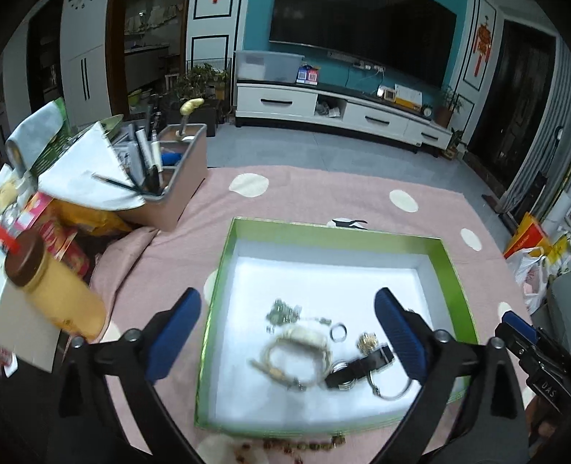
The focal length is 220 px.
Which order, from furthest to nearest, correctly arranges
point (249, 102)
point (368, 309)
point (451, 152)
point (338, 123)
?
point (451, 152) > point (338, 123) > point (249, 102) > point (368, 309)

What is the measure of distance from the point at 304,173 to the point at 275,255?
0.715 ft

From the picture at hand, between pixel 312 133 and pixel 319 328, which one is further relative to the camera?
pixel 312 133

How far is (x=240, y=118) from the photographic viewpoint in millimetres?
1571

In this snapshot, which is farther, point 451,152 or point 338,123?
point 451,152

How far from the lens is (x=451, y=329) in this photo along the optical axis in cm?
20.0

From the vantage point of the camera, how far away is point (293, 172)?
0.43 m

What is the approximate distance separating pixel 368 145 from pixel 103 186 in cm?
189.3

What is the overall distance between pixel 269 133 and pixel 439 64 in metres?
1.83

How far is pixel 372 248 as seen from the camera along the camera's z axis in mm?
268

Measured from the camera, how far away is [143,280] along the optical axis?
243mm

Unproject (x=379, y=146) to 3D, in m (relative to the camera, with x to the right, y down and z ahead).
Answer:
(0.834, -0.757, 1.749)

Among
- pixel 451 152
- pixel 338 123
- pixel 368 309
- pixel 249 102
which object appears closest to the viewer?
pixel 368 309

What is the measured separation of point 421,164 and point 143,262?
2107 millimetres

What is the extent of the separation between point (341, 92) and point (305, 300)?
1.69 m

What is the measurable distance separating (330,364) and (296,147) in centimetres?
149.7

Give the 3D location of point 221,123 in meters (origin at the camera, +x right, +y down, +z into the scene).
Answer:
(-0.540, -0.901, 1.658)

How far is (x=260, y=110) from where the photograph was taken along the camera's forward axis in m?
1.51

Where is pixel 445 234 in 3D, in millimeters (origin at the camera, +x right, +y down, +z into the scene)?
(334, 6, 381)

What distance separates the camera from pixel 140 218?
10.97 inches

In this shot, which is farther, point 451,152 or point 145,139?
point 451,152

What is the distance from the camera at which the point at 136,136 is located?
248 mm

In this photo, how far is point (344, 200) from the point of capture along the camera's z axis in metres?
0.40
